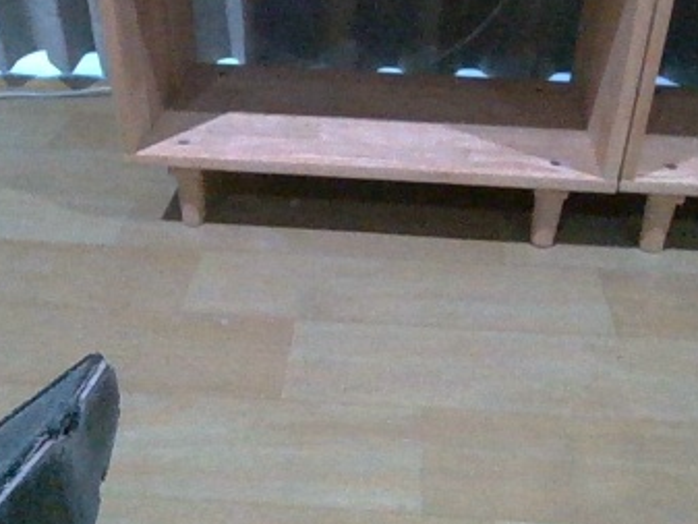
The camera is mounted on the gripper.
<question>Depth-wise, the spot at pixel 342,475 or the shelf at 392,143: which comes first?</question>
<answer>That's the spot at pixel 342,475.</answer>
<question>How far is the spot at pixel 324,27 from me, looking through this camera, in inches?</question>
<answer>Estimated at 49.6 inches.</answer>
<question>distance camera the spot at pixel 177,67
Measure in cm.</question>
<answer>About 114.9 centimeters.</answer>
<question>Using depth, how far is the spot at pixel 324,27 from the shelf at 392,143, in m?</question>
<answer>The distance is about 0.296 meters.</answer>
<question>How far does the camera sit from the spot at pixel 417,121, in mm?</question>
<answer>Close to 1120 millimeters.</answer>
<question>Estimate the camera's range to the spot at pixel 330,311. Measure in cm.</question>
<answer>Looks like 97.4 centimeters.</answer>
